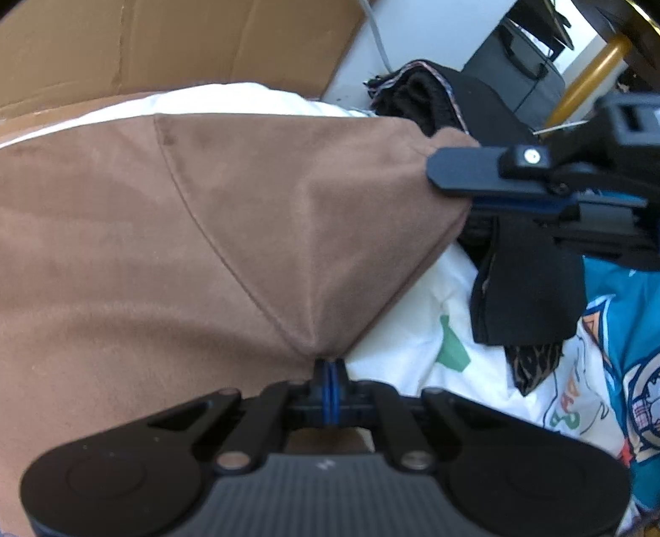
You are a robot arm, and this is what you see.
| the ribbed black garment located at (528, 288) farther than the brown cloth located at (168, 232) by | 6 cm |
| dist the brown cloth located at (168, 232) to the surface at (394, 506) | 16 cm |
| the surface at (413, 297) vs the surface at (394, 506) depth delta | 16 cm |
